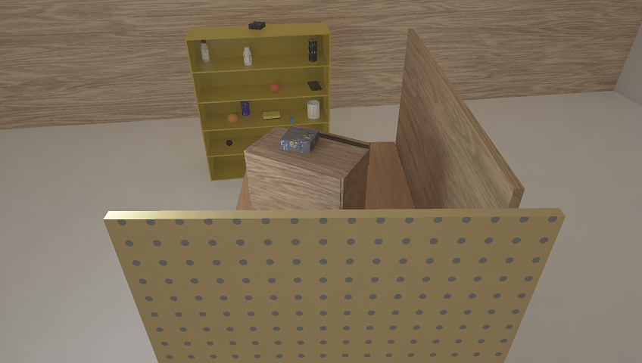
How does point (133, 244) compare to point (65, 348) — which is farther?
point (65, 348)

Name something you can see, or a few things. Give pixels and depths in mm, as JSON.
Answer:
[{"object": "box", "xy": [299, 140], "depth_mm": 1059}]

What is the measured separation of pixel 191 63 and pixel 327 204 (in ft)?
6.003

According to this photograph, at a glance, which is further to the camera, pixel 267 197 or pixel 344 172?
pixel 267 197

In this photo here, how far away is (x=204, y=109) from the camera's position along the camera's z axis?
283.0 cm

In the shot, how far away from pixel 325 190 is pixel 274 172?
144mm

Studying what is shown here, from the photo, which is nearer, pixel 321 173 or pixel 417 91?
pixel 321 173

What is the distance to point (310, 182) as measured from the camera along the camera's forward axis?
1016mm

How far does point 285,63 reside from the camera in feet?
8.560

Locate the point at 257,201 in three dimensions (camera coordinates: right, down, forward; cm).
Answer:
(-17.2, 5.5, 114.7)

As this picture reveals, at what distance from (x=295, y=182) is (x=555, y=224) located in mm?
581

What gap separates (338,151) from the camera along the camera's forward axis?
1.069 metres

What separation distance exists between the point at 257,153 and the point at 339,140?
23.8 centimetres

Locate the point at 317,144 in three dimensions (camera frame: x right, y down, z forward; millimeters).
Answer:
(-9, -96, 1098)

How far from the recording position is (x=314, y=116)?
9.265ft

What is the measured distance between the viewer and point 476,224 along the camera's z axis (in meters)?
0.645

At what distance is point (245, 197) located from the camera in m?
1.649

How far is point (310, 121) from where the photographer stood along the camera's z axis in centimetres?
280.3
